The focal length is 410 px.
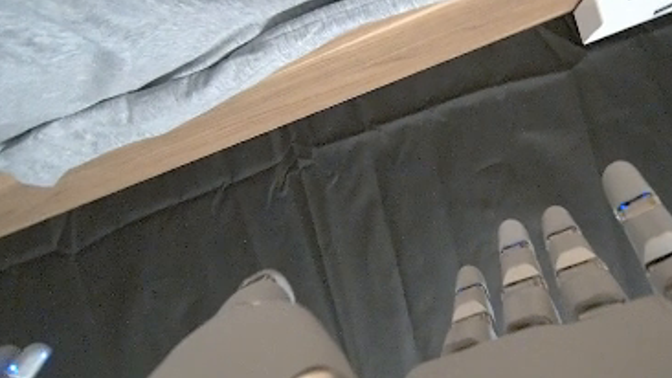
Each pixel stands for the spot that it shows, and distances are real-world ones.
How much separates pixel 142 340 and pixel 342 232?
371 mm

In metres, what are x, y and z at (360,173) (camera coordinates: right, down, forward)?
(0.040, -0.019, 0.593)

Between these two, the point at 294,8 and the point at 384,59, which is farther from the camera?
the point at 384,59

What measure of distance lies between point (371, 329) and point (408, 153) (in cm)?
23.9

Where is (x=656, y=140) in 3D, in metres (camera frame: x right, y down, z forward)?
(0.439, -0.064, 0.498)

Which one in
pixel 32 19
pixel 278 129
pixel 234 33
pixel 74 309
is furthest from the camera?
pixel 74 309

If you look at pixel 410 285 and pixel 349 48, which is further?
pixel 410 285

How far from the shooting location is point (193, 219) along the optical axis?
0.673 meters

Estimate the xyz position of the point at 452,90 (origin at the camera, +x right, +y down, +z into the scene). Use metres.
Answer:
(0.169, -0.128, 0.575)

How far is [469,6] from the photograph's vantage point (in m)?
0.430

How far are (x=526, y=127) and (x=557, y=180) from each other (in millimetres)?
82

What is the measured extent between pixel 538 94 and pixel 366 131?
0.250 meters

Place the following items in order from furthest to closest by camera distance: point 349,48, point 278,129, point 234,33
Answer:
1. point 278,129
2. point 349,48
3. point 234,33

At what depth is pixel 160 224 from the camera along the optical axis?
0.691 meters

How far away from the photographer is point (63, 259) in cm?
74.7

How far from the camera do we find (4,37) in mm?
248

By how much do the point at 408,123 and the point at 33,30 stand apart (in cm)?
42.1

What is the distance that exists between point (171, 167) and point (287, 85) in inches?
10.61

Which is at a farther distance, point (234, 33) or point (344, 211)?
point (344, 211)

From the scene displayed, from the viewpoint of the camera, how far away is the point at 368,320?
0.574 m

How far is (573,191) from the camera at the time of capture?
51.9 centimetres

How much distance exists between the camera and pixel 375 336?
0.569 metres

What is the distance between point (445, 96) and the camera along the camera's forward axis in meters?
0.576
